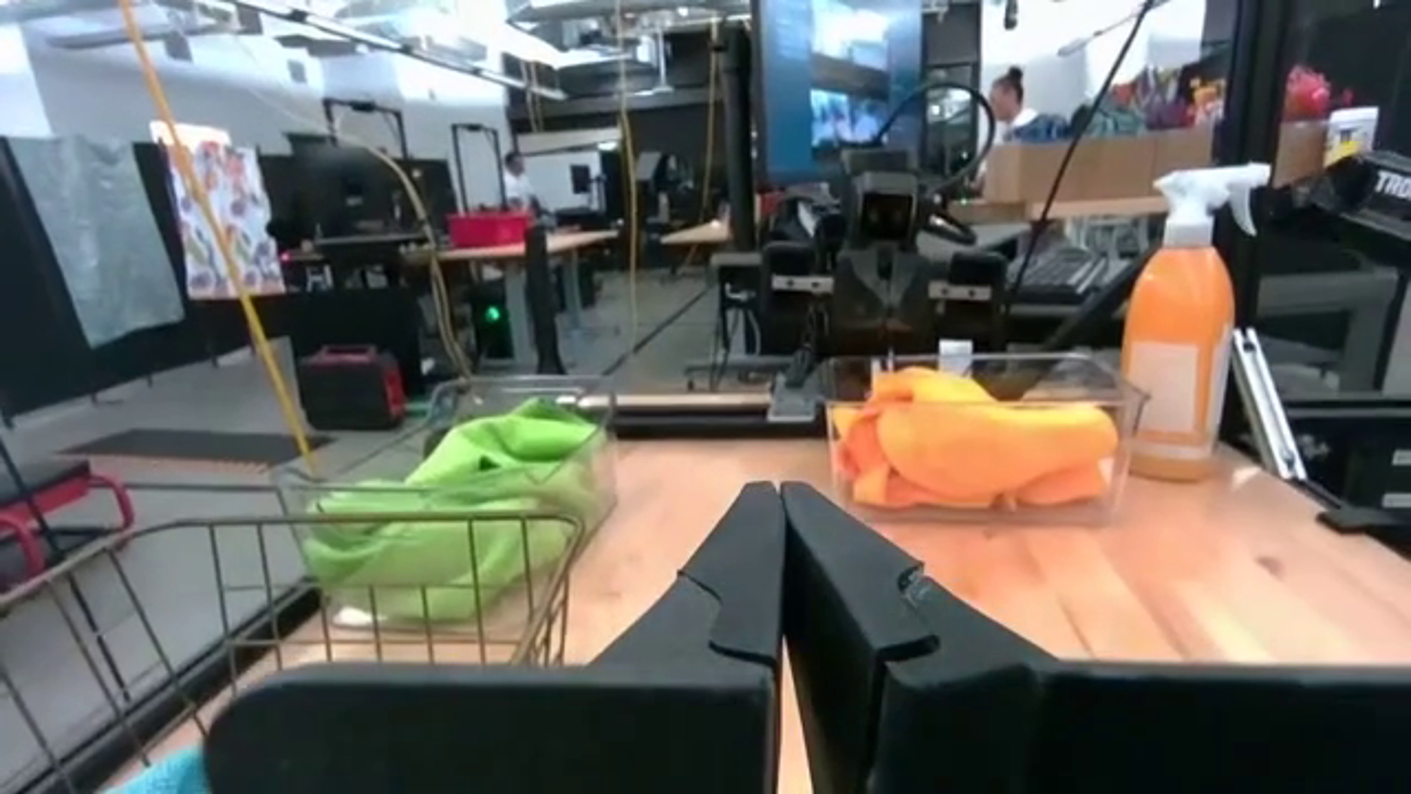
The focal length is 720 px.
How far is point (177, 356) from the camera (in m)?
5.582
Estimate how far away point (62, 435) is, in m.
4.215
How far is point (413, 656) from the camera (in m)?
0.444
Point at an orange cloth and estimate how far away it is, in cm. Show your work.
Location: (942, 448)
Opposite edges: (833, 436), (1116, 442)
Apparent span = √((1116 - 833)² + (442 - 436)²) = 283 px
Actual span ≈ 21.3 cm
Depth = focal length × actual span / apparent span = 720 × 21.3 / 283 = 54.2 cm
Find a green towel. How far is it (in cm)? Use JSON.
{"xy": [508, 464], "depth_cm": 53.9}
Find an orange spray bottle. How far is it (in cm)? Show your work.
Location: (1182, 294)
Opposite edges: (1153, 478), (1213, 168)
Apparent span = √((1213 - 1153)² + (478 - 168)²) = 316 px
Actual span ≈ 26.0 cm
Depth = focal length × actual span / apparent span = 720 × 26.0 / 316 = 59.2 cm
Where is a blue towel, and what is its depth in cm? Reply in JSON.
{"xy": [179, 762], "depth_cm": 24.2}
